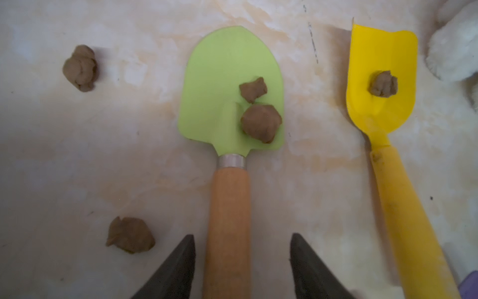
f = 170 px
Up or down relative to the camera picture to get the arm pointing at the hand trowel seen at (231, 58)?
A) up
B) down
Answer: A
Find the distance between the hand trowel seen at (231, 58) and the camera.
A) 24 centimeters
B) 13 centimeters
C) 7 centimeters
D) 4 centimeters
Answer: B
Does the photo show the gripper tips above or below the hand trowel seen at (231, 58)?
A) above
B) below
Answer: B
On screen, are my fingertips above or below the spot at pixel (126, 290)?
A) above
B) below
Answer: A
